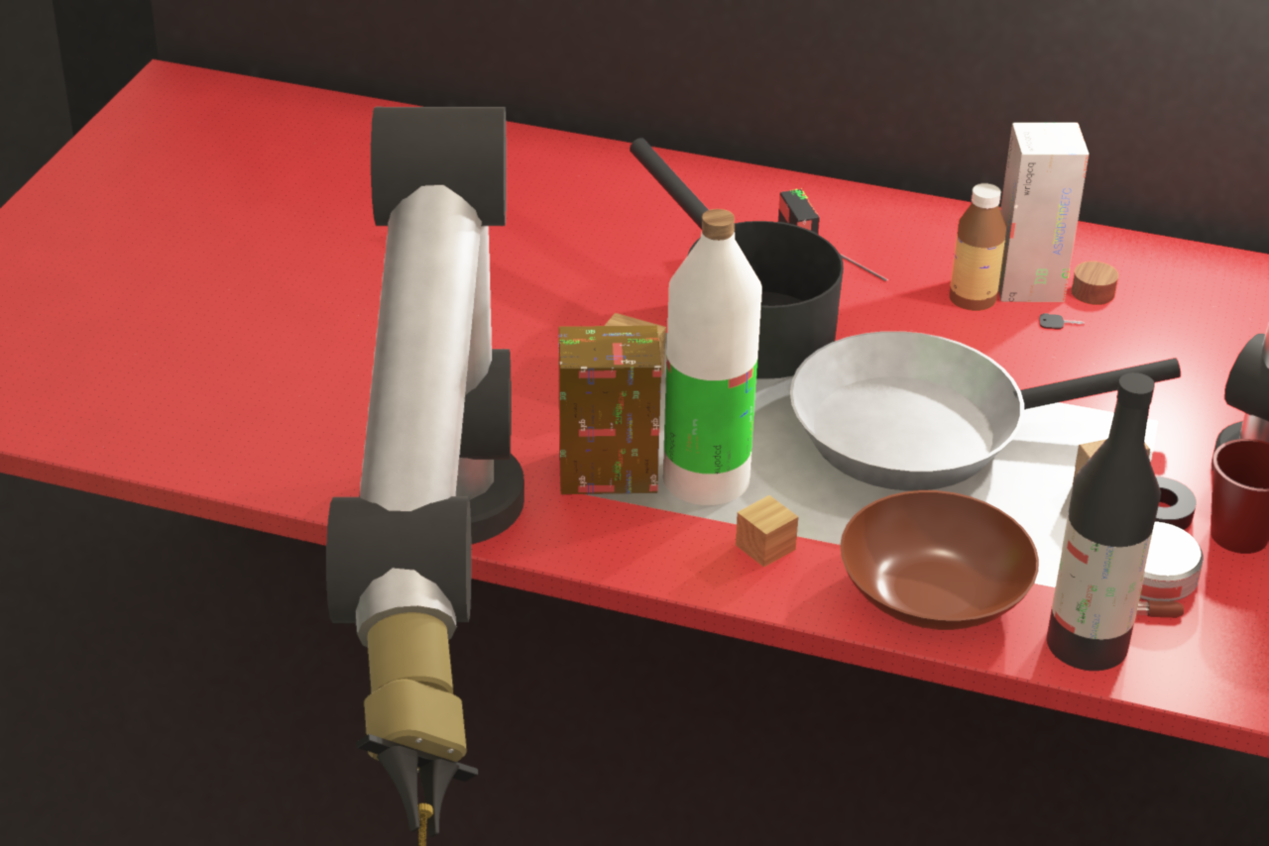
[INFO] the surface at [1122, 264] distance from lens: 2.59 metres
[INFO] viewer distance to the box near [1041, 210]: 2.45 metres
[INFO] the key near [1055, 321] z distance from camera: 2.49 metres
